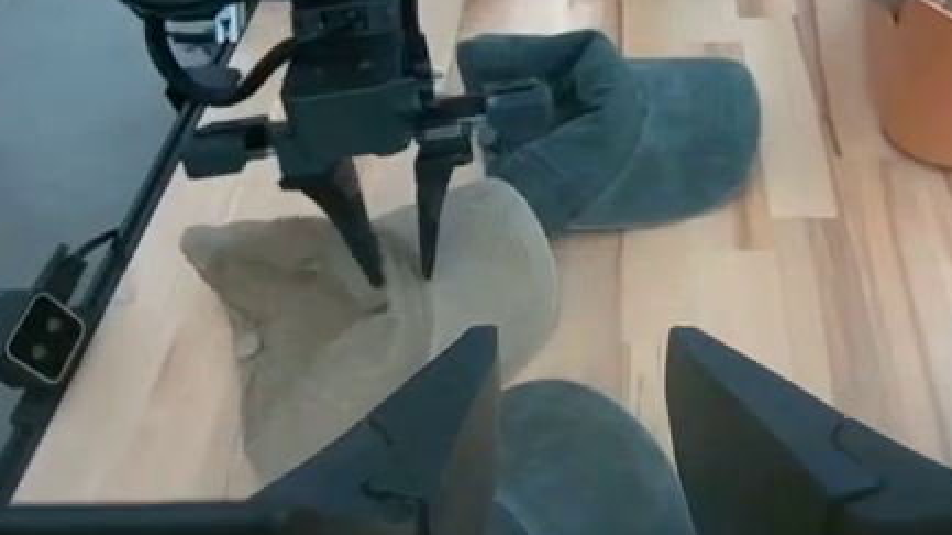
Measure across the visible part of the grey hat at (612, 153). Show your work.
Actual span ≈ 12.6 cm
Edges: (606, 39), (616, 228)
Apparent span = sqrt((616 - 606)^2 + (228 - 39)^2) = 189 px
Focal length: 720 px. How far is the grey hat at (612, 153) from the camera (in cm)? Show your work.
Depth = focal length * actual span / apparent span = 720 * 12.6 / 189 = 48.0 cm
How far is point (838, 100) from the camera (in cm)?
50.7
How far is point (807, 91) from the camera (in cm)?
51.7
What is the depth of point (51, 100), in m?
2.007
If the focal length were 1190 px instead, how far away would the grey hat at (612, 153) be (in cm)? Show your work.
Depth = focal length * actual span / apparent span = 1190 * 12.6 / 189 = 79.3 cm
